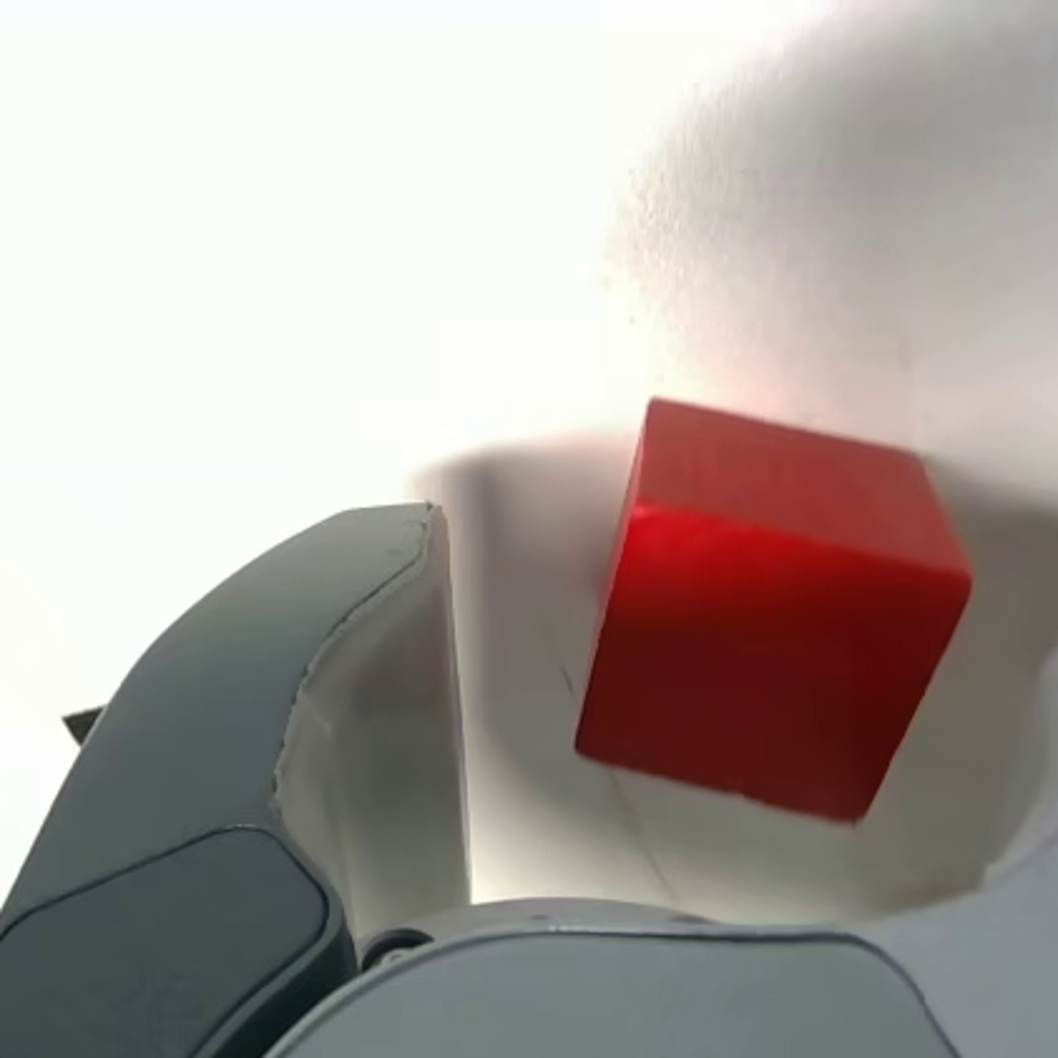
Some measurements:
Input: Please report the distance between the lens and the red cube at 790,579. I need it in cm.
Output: It's roughly 11.1 centimetres from the lens.
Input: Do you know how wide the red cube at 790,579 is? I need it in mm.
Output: roughly 37 millimetres
